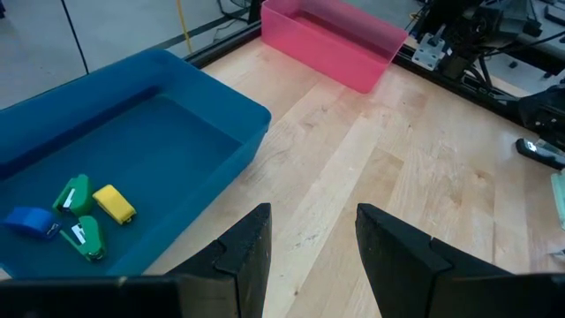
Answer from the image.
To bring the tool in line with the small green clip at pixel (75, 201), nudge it left.
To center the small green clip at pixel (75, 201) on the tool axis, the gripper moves 21 centimeters to the left and 7 centimeters down.
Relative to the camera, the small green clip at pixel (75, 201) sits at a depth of 26 centimeters.
